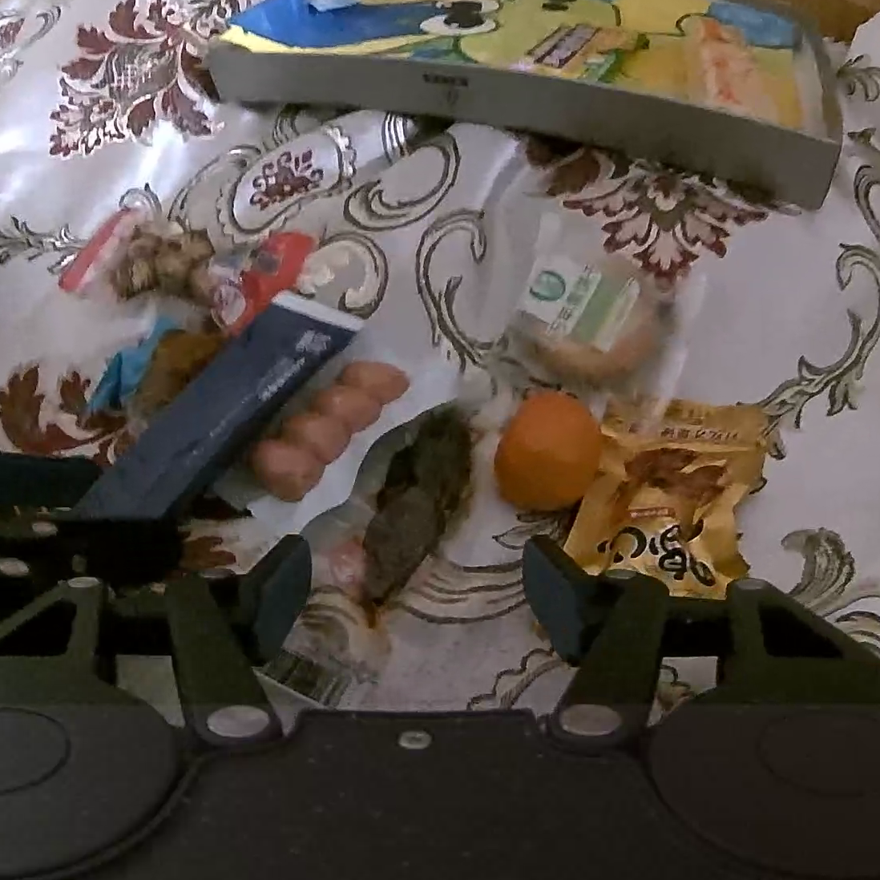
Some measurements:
The packet located at column 673, row 479 lands on which side, right or left, if the image is flipped side-to-side?
left
If this photo were printed mirror-reversed across a two-page spread, which page would the packet located at column 673, row 479 be on, left or right?
left
